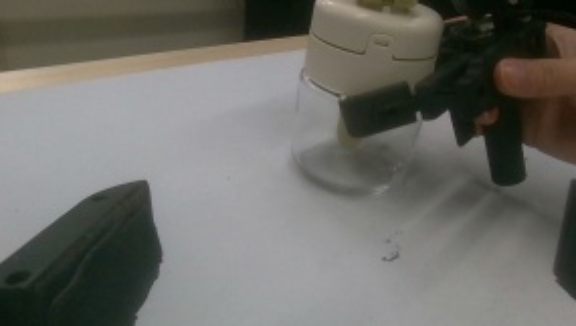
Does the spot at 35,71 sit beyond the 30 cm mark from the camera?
Yes

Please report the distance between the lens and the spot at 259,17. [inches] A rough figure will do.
66 in

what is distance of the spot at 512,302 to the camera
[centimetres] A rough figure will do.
22 cm

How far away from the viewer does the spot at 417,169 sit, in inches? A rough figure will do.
13 in

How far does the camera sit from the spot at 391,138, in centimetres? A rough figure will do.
27 cm

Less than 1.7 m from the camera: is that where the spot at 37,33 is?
Yes

